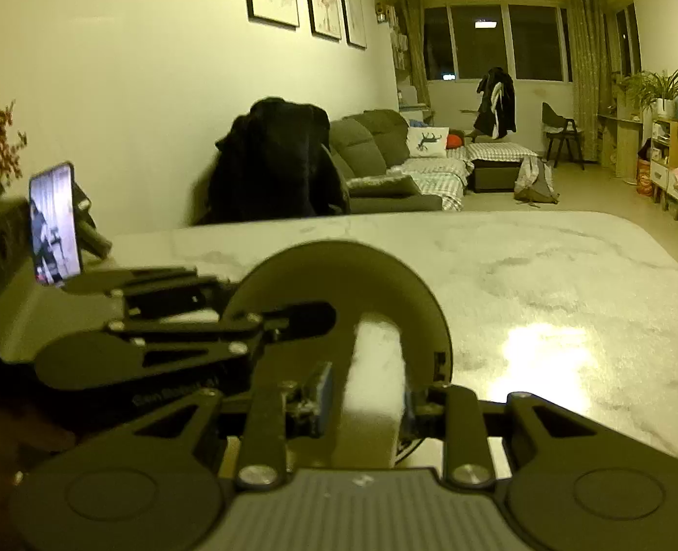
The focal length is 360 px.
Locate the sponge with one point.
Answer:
(377,359)

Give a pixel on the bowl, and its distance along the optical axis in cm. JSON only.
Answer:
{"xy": [330, 272], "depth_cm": 18.8}

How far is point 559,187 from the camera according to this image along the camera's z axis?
2850 millimetres

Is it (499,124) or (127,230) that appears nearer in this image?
(127,230)

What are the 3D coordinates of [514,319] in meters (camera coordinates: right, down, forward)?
(0.136, 0.034, 0.260)

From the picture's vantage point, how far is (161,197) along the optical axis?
1.016 metres

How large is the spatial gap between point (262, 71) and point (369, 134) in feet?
3.211

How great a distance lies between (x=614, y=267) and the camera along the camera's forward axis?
0.969ft

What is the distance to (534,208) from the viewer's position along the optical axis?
96.95 inches

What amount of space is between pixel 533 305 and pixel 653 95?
3.657 metres

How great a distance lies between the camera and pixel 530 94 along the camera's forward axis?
11.327ft

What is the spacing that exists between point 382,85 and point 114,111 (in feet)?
9.385

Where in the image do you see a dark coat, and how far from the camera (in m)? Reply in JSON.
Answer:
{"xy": [278, 159], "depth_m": 1.042}

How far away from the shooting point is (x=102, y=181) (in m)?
0.805

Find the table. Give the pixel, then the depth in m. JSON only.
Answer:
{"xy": [550, 272], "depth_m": 0.309}

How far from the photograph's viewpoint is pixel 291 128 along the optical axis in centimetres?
103.8

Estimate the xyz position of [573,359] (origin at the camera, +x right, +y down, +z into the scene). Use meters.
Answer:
(0.159, 0.057, 0.207)

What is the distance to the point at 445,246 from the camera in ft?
1.280

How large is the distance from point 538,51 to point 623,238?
4.365 metres

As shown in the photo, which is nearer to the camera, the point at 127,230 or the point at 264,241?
the point at 264,241

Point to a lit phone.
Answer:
[53,225]

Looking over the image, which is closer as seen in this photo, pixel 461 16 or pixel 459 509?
pixel 459 509
